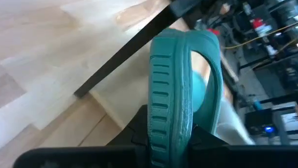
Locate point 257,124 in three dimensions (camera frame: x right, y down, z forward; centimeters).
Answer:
(204.6, 77.0, 303.8)

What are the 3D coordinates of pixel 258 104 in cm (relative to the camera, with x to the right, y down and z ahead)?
(252.7, 47.5, 370.6)

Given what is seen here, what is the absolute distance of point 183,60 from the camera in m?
0.076

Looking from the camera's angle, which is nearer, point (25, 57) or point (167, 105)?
point (167, 105)

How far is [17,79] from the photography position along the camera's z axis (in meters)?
0.180

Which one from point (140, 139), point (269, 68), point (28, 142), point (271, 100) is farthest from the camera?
point (269, 68)

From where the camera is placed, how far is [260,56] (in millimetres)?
4163

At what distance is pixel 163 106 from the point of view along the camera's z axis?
7.1cm

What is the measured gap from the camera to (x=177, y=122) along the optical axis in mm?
67

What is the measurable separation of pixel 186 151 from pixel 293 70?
538.9 cm

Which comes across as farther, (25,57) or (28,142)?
(25,57)

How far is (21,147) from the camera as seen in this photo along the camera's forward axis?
16.2 cm

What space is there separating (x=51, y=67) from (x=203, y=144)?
21.9cm

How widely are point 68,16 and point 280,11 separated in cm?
500.5

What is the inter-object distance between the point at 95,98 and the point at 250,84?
203.96 inches

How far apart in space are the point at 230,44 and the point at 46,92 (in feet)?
16.025

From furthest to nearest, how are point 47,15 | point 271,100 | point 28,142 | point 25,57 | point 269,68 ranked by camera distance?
point 269,68
point 271,100
point 47,15
point 25,57
point 28,142

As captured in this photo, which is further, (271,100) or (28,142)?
(271,100)

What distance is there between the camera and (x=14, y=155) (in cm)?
15.7

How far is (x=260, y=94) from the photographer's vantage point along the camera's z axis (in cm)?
448.1

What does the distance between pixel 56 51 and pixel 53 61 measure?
0.018 m

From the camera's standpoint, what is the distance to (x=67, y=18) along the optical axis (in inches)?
9.98

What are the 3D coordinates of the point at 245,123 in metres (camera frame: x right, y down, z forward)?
(1.933, 0.796, 3.220)
